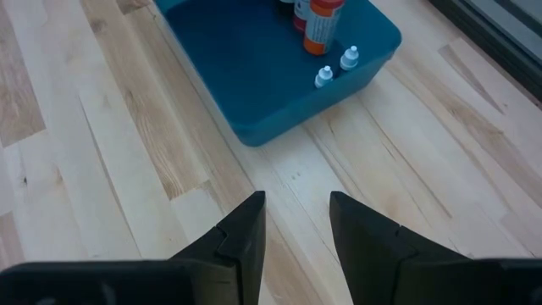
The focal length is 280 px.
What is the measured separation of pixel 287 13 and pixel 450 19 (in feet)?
0.693

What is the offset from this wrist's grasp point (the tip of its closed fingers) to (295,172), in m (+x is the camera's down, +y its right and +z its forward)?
(0.000, 0.014, 0.172)

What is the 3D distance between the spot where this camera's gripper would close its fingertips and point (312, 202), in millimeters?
166

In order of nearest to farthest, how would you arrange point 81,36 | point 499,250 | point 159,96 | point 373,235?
point 373,235 < point 499,250 < point 159,96 < point 81,36

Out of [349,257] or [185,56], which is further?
[185,56]

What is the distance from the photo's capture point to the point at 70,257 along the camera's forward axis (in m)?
0.254

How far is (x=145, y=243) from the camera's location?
25.8 centimetres

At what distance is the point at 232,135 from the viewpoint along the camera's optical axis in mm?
297

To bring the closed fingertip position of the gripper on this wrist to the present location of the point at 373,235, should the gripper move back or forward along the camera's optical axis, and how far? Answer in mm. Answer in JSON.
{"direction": "back", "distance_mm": 40}

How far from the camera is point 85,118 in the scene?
0.307m

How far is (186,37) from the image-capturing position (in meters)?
0.346

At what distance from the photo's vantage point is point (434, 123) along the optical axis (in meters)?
0.300

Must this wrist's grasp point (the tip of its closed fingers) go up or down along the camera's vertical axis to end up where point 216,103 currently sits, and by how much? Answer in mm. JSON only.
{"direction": "up", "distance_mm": 70}

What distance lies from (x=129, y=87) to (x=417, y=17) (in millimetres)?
373

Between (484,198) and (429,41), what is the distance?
0.648 feet

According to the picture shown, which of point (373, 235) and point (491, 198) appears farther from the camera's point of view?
point (491, 198)

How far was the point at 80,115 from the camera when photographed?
30.8 centimetres

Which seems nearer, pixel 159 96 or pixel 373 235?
pixel 373 235

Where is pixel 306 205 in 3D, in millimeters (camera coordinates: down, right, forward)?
(50, 34, 269)

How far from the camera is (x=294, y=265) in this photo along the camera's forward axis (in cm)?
24.9

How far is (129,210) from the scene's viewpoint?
10.59 inches

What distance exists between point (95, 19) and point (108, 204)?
10.03 inches

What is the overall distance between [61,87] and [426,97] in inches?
16.78

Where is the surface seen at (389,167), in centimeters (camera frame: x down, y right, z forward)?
(1.4, 12.2, 28.2)

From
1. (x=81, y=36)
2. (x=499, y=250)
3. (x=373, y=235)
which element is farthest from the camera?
(x=81, y=36)

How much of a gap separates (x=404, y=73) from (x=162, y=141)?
28.9 cm

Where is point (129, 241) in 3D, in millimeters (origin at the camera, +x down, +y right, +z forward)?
(83, -135, 258)
